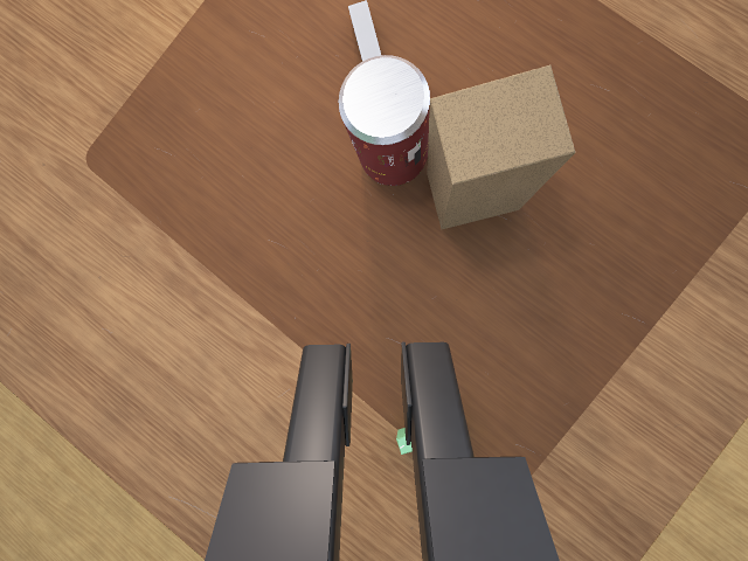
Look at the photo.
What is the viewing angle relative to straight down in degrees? 7
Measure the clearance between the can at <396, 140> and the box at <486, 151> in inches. 0.2
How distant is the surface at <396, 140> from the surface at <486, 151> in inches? 3.0
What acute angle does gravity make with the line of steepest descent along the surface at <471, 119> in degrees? 90
